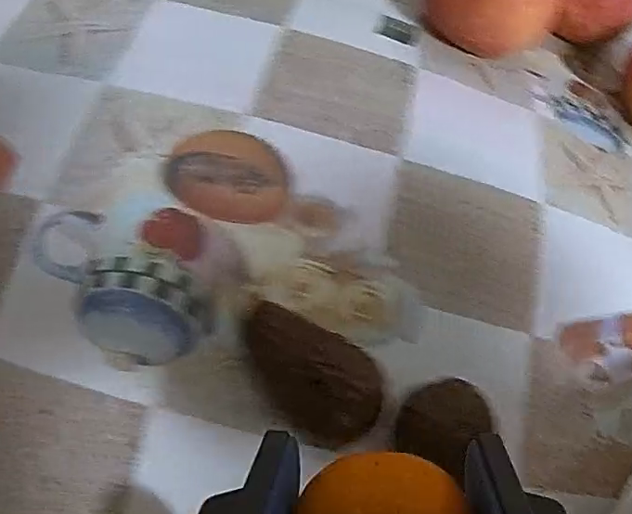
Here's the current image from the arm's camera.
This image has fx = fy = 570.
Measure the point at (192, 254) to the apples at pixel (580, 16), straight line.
Approx. 0.254 m

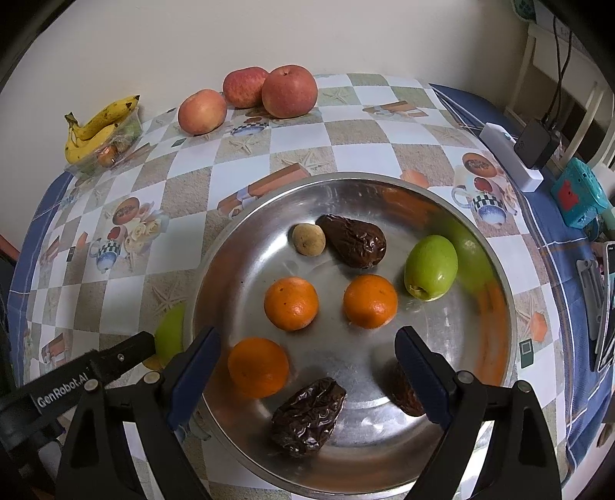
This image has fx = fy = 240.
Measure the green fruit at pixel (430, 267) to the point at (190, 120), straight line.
Approx. 0.320 m

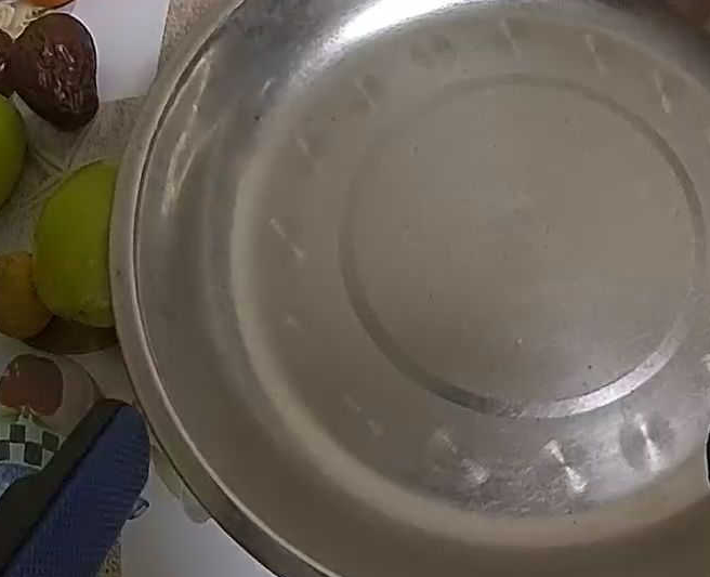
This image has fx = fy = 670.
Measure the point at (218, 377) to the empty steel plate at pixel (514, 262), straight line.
Approx. 0.089 m

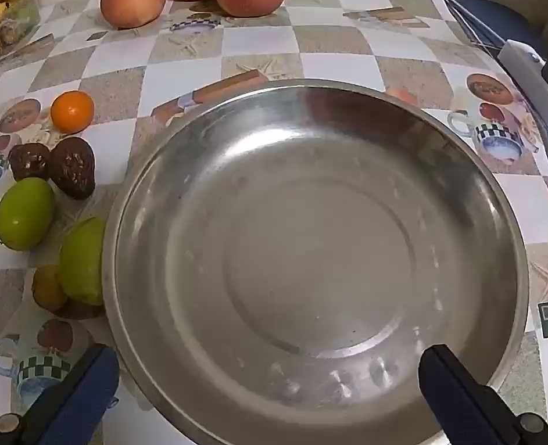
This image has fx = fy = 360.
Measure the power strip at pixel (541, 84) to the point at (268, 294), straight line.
Approx. 0.336 m

